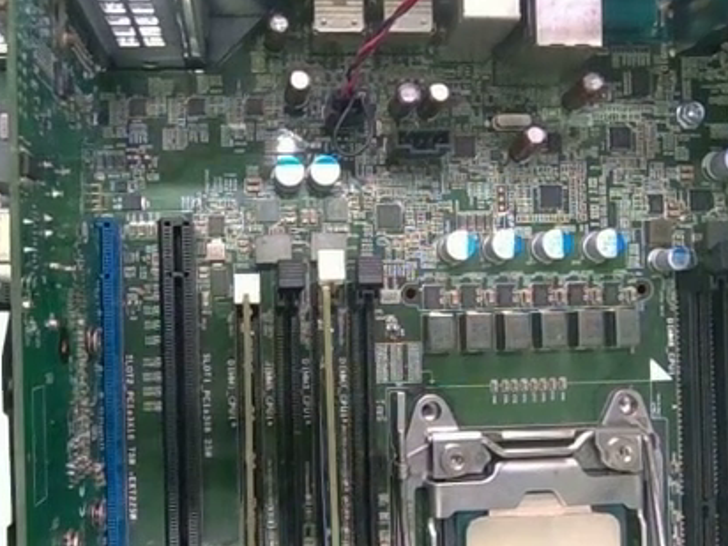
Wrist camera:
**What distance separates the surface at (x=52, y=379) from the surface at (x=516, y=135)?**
~0.140 metres

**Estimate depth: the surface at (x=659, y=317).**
~0.207 metres

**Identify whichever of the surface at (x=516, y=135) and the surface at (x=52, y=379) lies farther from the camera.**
The surface at (x=516, y=135)

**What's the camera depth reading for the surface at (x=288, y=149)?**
~0.194 metres

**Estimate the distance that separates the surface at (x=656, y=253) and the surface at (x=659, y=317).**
~0.018 metres

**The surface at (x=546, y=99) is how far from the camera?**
~0.207 metres

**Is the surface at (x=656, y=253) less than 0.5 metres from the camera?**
Yes

